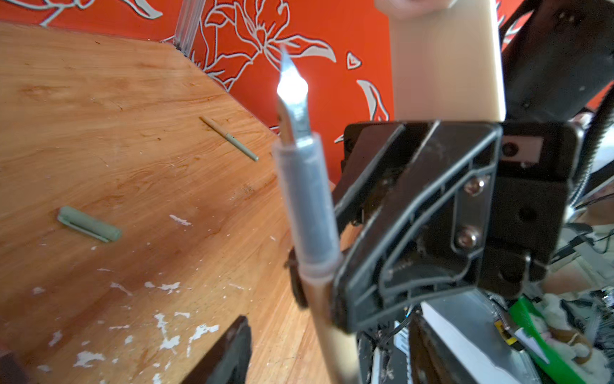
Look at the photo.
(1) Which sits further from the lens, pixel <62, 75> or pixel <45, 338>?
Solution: Pixel <62, 75> is the more distant one.
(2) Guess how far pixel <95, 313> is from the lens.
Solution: Depth: 23.9 centimetres.
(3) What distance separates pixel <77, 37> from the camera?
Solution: It's roughly 48.3 centimetres from the lens.
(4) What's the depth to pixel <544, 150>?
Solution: Its depth is about 8.7 centimetres.
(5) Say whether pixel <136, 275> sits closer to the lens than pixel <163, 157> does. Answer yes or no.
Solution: Yes
